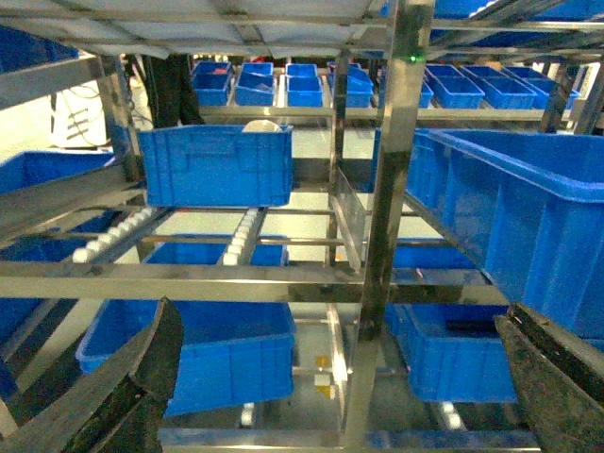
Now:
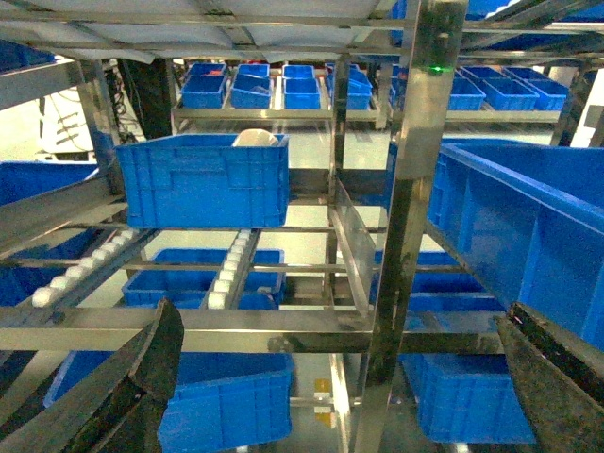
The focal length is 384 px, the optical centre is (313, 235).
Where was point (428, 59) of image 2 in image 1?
[406, 51]
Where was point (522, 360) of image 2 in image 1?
on the gripper
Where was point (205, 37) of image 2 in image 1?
[219, 34]
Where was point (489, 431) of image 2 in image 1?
[473, 391]
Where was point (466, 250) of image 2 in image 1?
[451, 225]
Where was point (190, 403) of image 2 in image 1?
[203, 360]
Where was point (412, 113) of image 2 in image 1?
[393, 96]
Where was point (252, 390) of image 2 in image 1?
[258, 350]
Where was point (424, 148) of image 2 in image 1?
[403, 126]
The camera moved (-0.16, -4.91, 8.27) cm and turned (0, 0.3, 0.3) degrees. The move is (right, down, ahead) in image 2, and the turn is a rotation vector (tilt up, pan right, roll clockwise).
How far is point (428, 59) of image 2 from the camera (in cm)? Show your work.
Same point in image 1: (406, 51)
Lens distortion: small
Without the rotation = (406, 51) rotated by (0, -0.3, -0.3) degrees = (403, 51)
Shift in x = 403 - 428 = -25 px
Pixels from centre = 403 - 313 = 90 px
Depth = (focal length * move right - pixels from centre * move ahead) / shift = (384 * (-0.16) - 90 * 8.27) / (-25) = (-61.44 - 744.3) / (-25) = -805.74 / (-25) = 32.2 cm
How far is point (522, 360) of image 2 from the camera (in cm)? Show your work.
Same point in image 1: it moves with the camera, so can't triangulate
Depth ≈ 9.2 cm
